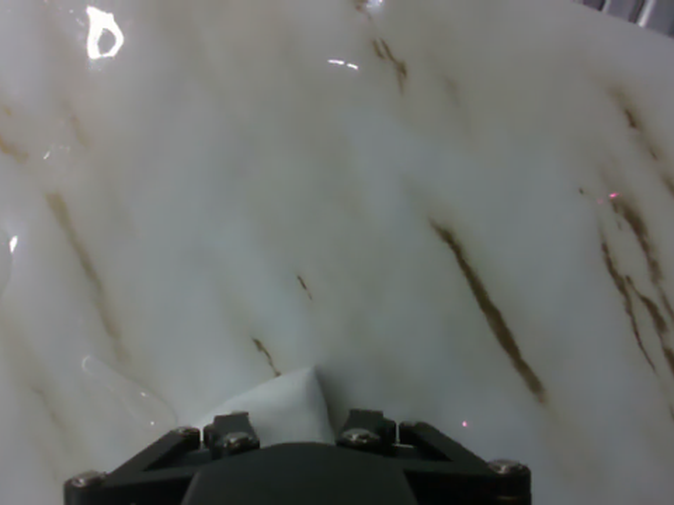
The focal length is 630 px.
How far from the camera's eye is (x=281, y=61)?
0.289 meters

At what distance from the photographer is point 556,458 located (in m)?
0.283

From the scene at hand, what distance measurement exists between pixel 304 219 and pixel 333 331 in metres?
0.052

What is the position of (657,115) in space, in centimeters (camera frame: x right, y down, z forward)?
(14.2, -6.1, 29.0)

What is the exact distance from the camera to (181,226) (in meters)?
0.286

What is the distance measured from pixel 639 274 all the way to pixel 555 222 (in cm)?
4.3

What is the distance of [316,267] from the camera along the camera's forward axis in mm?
286

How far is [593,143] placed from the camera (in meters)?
0.289

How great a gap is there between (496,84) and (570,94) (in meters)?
0.033

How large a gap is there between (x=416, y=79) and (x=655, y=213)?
0.121 m

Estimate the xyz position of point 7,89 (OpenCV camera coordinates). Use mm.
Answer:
(-152, -76, 288)

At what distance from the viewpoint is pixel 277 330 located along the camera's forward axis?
0.285m

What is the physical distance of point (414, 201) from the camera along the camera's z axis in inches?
11.31

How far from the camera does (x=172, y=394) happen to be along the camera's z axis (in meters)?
0.283

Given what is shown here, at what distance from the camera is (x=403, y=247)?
0.940 ft

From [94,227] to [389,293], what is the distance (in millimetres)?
138

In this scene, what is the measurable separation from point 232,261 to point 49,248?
8.4 centimetres

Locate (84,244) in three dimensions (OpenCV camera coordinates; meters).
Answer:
(-0.115, -0.004, 0.285)
